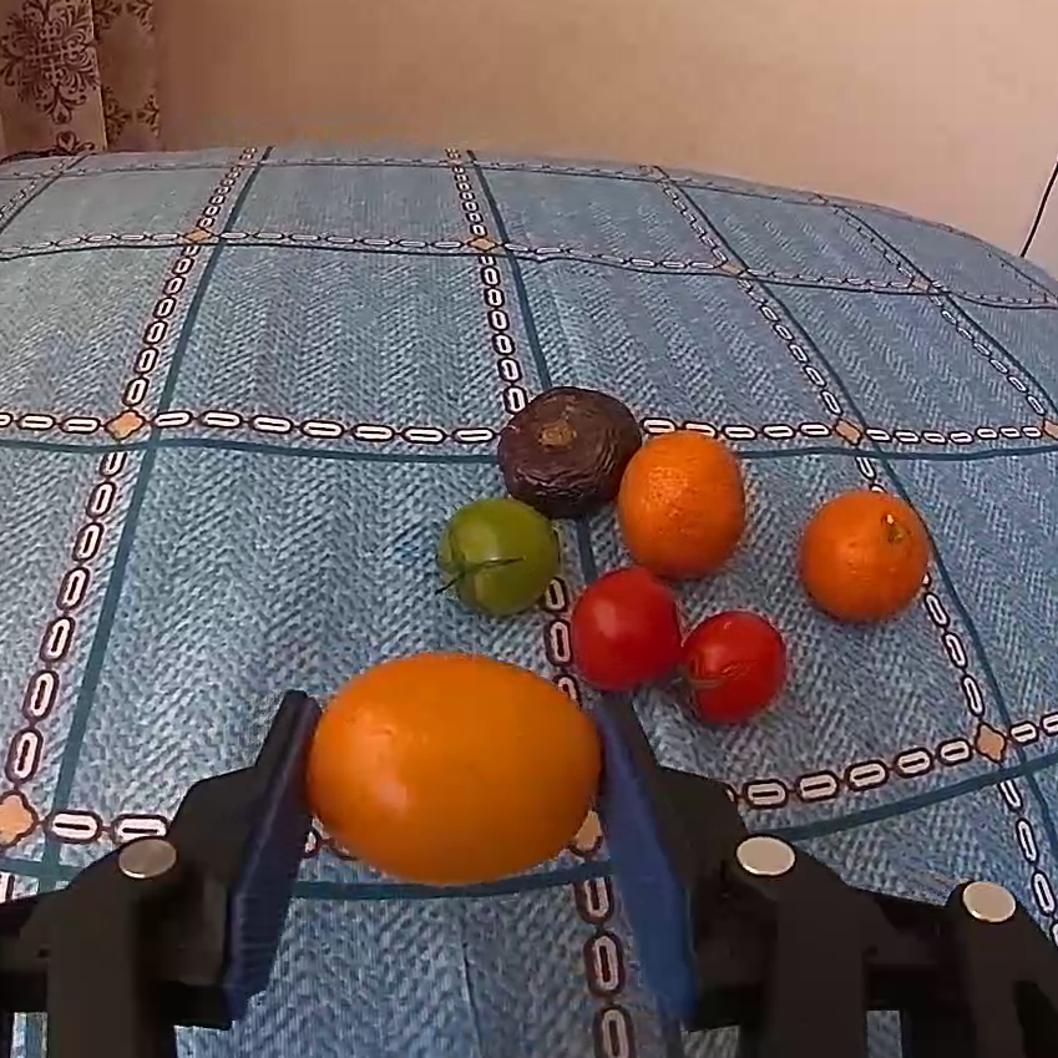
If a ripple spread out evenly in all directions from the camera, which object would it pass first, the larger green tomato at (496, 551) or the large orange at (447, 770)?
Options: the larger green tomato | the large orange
the large orange
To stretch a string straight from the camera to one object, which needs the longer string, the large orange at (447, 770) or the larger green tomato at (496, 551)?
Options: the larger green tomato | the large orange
the larger green tomato
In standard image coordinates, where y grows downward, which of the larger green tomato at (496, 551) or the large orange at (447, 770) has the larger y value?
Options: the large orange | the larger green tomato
the large orange
